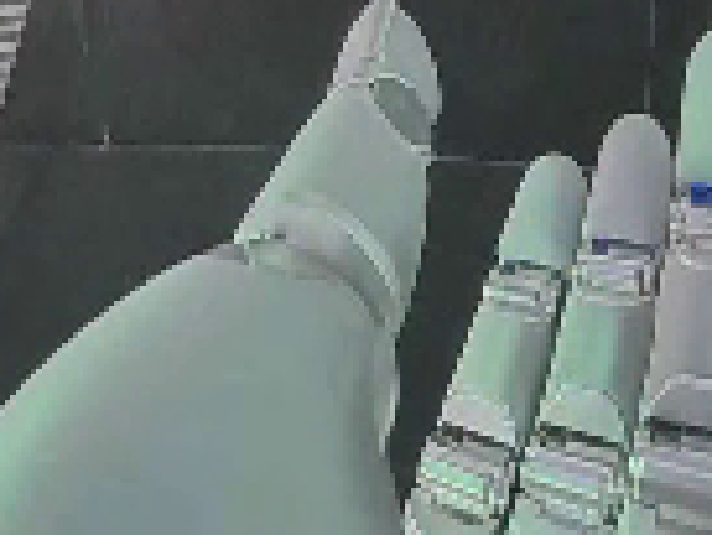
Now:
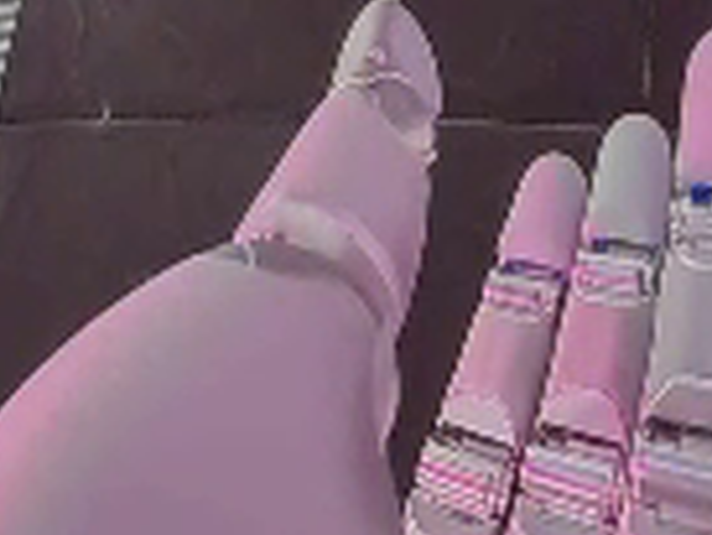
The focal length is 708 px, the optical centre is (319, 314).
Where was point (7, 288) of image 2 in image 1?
[6, 308]
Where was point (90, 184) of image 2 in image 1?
[91, 208]
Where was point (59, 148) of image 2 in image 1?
[60, 170]
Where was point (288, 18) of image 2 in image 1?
[291, 50]
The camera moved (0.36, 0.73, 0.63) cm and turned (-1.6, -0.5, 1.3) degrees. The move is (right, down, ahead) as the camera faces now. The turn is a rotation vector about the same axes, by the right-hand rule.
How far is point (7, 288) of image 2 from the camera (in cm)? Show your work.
In image 1: (6, 308)
Lens distortion: too large to triangulate
Depth by eye ≈ 100.4 cm
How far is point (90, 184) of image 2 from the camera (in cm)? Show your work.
In image 1: (91, 208)
Lens distortion: too large to triangulate
Depth by eye ≈ 98.9 cm
